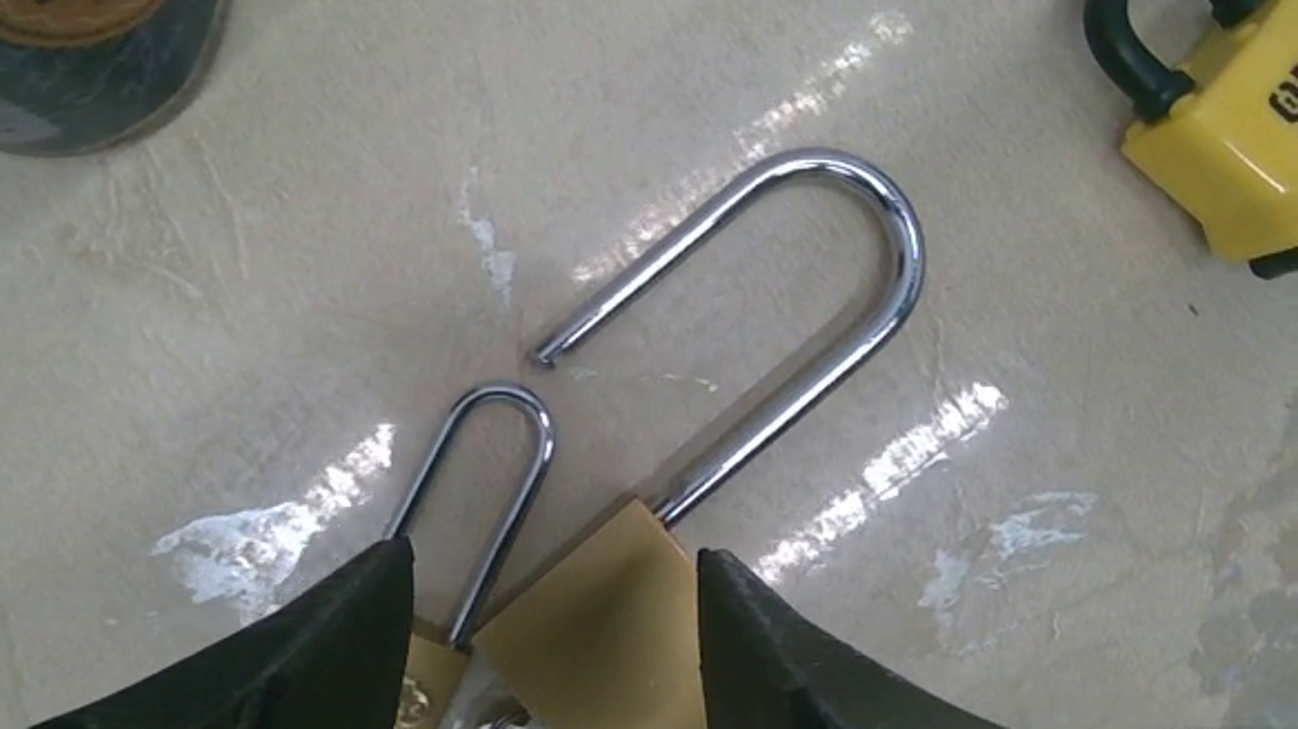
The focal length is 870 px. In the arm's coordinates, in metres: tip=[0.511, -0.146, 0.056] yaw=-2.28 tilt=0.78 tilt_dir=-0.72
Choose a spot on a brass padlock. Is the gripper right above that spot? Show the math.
Brass padlock: at (598, 652)
Spot straight below the gripper: (557, 528)
Error right in the picture ≈ 0.008 m
Error up in the picture ≈ -0.022 m
Picture right, in the arm's axes = (cos(yaw), sin(yaw)) = (cos(-2.28), sin(-2.28)) = (-0.651, -0.759)
Picture up, in the arm's axes = (-sin(yaw), cos(yaw)) = (0.759, -0.651)
Move = error right * picture right + error up * picture up = 0.008 * (-0.651, -0.759) + (-0.022) * (0.759, -0.651) = (-0.022, 0.008) m
New position = tip + move = (0.511, -0.146) + (-0.022, 0.008) = (0.489, -0.138) m
Length of the move = sqrt((-0.022)^2 + 0.008^2) = 0.023 m
Lined up (within 0.02 m)? 0.023 >= 0.02, so no
